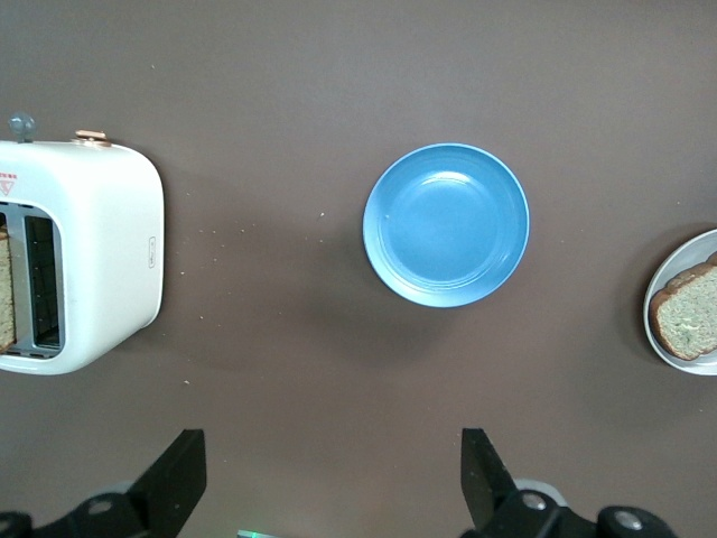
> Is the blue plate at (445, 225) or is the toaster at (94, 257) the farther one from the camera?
The blue plate is the more distant one.
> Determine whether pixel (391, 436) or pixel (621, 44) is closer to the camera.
The nearer one is pixel (621, 44).
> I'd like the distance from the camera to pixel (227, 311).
It's about 22.8 inches away.
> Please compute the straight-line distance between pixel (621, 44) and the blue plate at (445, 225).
About 11.1 inches, straight-line.
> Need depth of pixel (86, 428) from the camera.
It's about 24.8 inches away.
